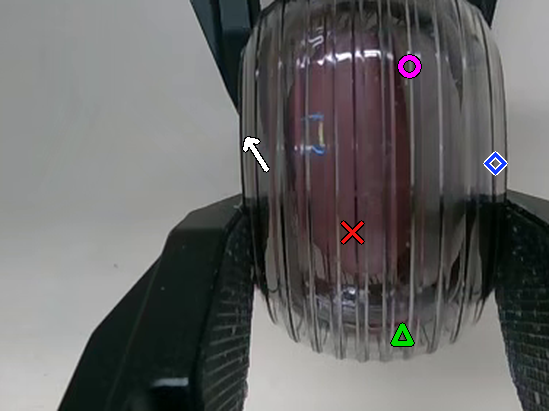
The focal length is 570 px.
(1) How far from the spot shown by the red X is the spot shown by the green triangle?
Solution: 19mm
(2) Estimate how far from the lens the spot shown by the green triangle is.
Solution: 89mm
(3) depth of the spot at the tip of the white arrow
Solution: 92mm
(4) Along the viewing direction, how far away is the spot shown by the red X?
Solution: 83mm
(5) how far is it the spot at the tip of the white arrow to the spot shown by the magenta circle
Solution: 28mm
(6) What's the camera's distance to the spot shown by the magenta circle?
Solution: 79mm
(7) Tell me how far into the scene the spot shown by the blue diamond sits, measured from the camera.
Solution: 85mm
